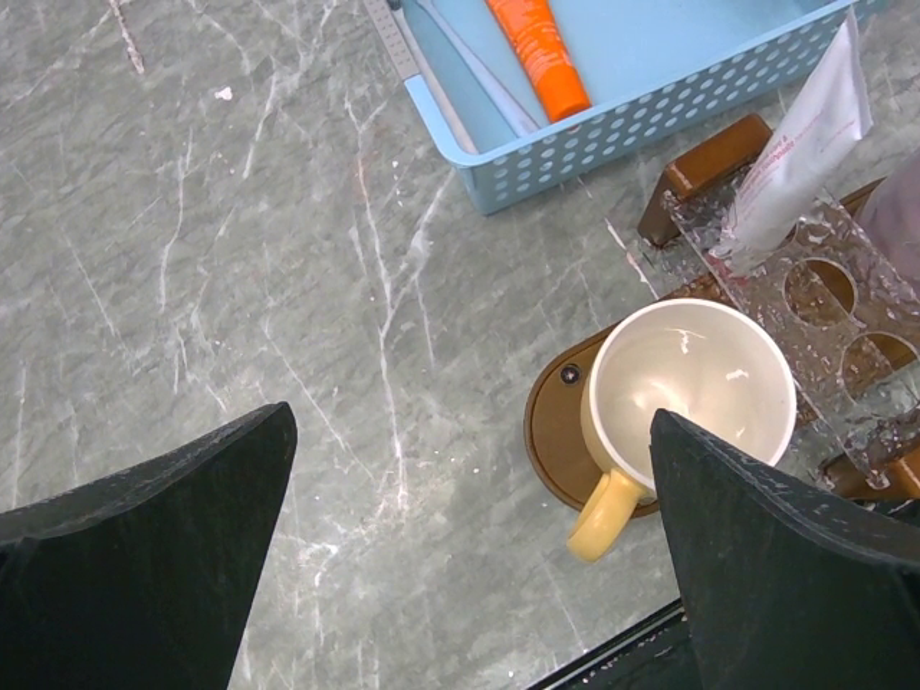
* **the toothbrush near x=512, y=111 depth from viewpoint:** 0.413 m
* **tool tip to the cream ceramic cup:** 0.187 m
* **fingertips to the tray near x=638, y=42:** 0.379 m
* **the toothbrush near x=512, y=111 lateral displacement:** right by 0.014 m
